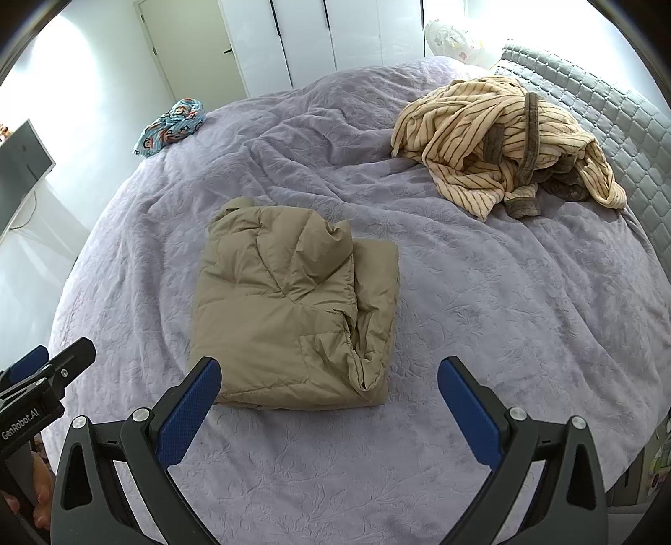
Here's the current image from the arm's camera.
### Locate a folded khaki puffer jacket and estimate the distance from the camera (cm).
[289, 318], 33 cm

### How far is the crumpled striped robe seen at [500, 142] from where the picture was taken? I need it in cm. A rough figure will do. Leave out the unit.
42

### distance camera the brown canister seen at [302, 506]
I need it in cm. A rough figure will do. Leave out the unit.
No brown canister in this image

